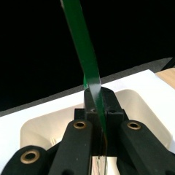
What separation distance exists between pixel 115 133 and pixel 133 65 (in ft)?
4.139

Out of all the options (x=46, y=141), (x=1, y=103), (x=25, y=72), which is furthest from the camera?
(x=1, y=103)

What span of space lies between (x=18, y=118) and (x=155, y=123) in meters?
0.340

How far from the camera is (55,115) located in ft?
1.005

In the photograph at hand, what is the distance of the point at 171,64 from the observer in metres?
1.294

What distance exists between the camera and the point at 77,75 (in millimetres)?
1120

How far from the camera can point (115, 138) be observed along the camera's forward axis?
7.7 cm

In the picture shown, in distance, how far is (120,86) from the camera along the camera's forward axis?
1.552 feet

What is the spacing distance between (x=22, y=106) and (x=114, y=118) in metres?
1.282

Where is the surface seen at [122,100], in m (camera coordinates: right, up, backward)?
(0.074, -0.027, -0.338)

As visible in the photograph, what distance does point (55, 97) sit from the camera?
124.5 centimetres

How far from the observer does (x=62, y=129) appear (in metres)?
0.338

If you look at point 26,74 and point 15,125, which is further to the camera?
point 26,74

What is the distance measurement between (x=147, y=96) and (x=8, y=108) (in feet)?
3.568

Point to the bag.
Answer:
(80, 46)

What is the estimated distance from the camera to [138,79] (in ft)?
1.592

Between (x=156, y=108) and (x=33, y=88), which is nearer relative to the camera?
(x=156, y=108)

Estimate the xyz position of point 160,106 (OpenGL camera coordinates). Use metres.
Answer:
(0.181, -0.048, -0.398)

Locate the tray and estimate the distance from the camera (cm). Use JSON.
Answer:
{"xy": [43, 131], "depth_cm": 32.5}
